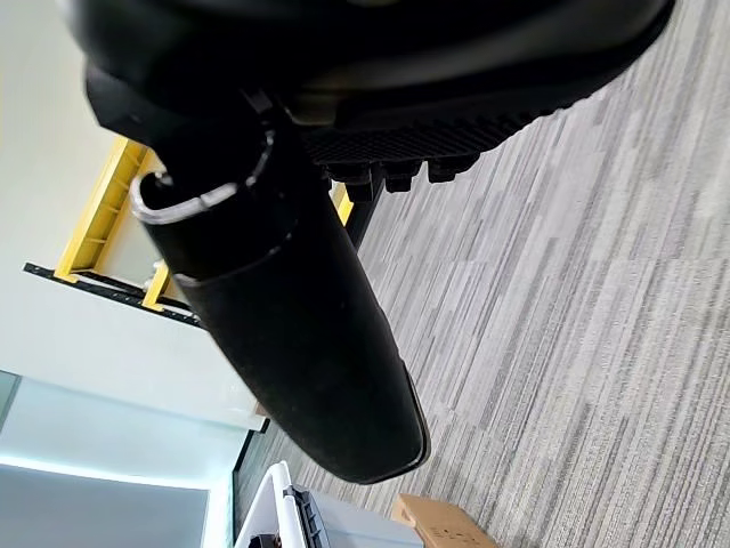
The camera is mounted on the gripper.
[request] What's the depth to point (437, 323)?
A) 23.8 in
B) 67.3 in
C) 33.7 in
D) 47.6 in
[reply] D
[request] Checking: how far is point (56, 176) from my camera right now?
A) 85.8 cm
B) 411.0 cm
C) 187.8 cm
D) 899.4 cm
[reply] C
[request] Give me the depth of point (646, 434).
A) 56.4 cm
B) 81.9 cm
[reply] A
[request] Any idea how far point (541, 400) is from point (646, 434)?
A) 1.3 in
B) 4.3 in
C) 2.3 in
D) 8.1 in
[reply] D
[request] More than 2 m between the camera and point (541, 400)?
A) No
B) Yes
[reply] A
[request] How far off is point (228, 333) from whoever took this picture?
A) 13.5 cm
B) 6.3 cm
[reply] B
